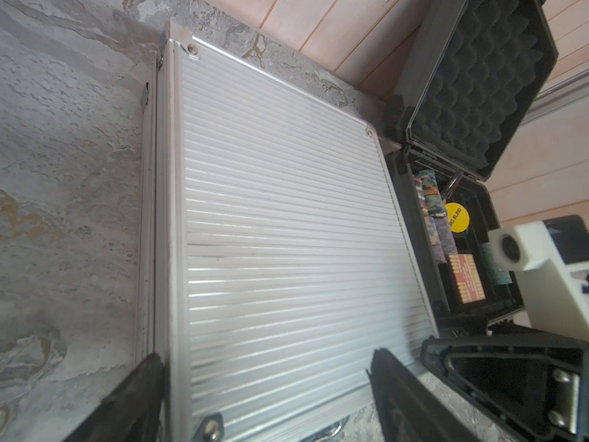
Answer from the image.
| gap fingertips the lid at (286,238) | 0.062 metres |
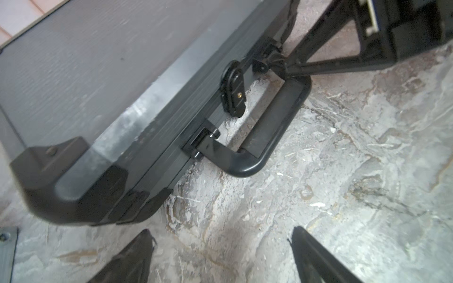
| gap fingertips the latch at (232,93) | 0.115 metres |
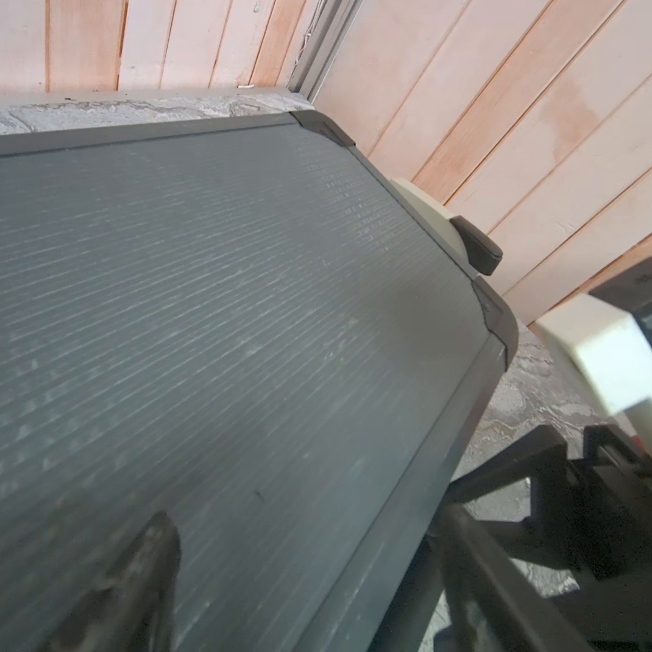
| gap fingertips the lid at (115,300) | 0.090 metres |
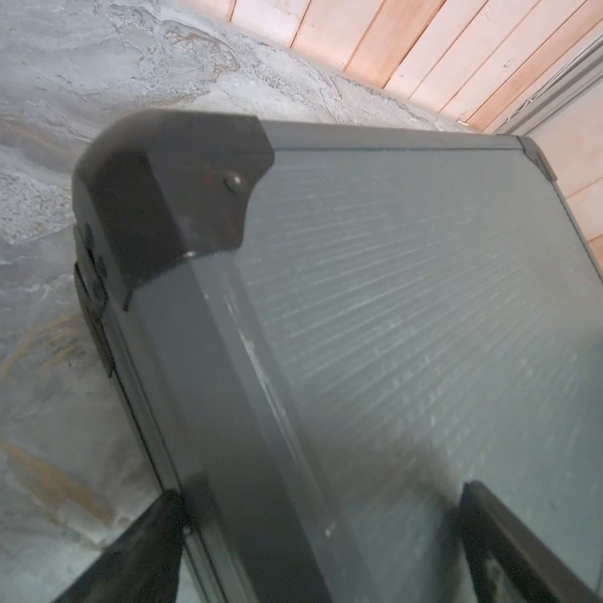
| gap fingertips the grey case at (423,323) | 0.058 metres |
